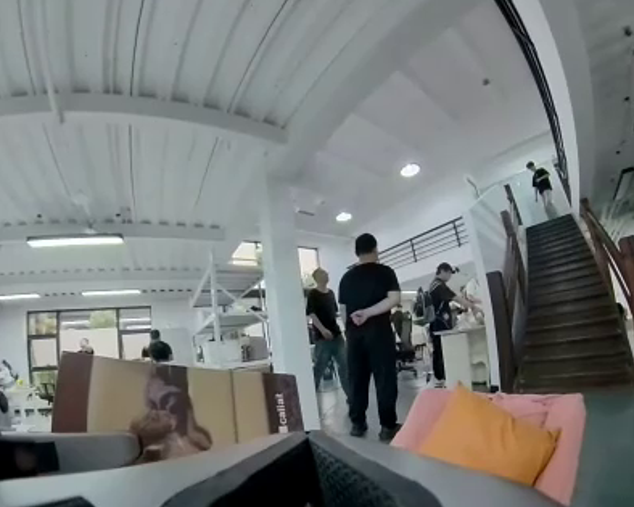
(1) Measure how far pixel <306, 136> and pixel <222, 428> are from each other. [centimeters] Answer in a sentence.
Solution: The actual distance between pixel <306, 136> and pixel <222, 428> is close to 191.8 cm.
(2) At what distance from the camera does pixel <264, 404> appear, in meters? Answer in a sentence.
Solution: The z-distance from the camera to pixel <264, 404> is 0.206 m.
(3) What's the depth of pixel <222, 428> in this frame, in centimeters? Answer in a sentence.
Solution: The distance from the camera to pixel <222, 428> is 16.7 cm.
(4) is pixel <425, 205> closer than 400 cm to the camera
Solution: No.
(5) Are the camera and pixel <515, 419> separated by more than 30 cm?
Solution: Yes.
